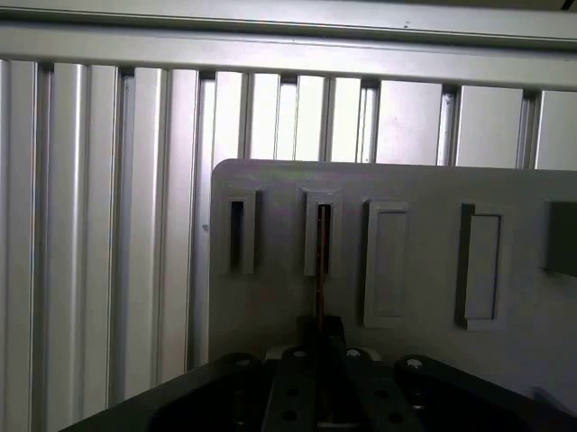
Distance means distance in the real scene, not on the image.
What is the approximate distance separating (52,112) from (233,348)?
14.7 cm

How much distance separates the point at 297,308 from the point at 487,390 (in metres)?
0.09

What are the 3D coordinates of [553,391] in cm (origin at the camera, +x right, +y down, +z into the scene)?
(12.9, 8.4, 17.3)

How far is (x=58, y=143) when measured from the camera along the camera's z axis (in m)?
0.17

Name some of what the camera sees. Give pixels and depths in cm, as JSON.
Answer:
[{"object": "ram", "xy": [320, 271], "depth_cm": 15.3}, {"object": "plate", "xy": [271, 298], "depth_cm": 16.9}]

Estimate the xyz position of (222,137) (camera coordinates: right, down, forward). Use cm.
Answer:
(-3.3, -4.0, 17.4)

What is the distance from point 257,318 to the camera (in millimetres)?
170

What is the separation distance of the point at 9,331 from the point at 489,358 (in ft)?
0.79

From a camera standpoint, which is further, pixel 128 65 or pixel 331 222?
pixel 128 65

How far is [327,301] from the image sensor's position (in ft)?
0.55

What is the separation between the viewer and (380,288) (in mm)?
162

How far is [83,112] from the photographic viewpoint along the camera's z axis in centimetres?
17.4

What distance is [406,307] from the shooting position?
6.66 inches

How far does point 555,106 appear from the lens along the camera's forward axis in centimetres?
17.2

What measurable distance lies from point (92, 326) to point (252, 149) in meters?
0.12

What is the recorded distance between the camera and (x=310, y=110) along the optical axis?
0.17 meters

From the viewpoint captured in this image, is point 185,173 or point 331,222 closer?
point 331,222
